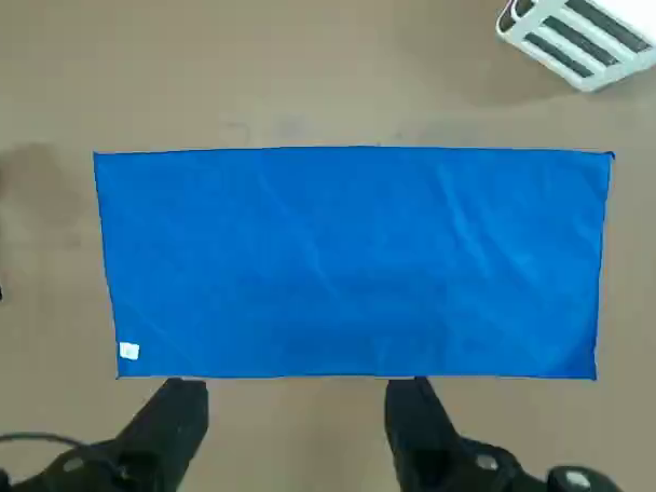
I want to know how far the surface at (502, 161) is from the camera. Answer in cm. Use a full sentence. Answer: The distance from the camera to the surface at (502, 161) comes out to 59.8 cm.
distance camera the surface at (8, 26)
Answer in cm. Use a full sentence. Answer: Seen from the camera, the surface at (8, 26) lies at a depth of 58.9 cm.
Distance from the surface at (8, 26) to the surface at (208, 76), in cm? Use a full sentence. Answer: The Euclidean distance from the surface at (208, 76) to the surface at (8, 26) measures 28.9 cm.
